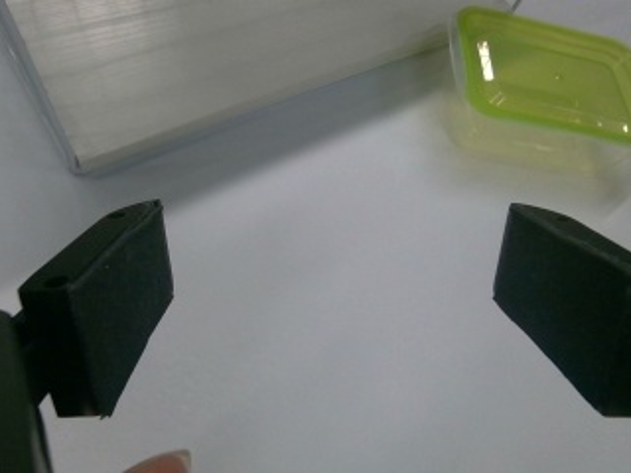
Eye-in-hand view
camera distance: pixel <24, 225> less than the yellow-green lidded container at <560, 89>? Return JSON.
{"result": true}
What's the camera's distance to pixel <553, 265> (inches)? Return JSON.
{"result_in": 3.5}
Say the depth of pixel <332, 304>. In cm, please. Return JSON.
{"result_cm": 23.7}
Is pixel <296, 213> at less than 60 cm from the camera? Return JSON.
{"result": true}
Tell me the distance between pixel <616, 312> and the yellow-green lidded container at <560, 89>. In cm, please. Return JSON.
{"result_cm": 27.5}
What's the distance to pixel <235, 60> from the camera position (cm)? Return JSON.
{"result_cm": 28.9}
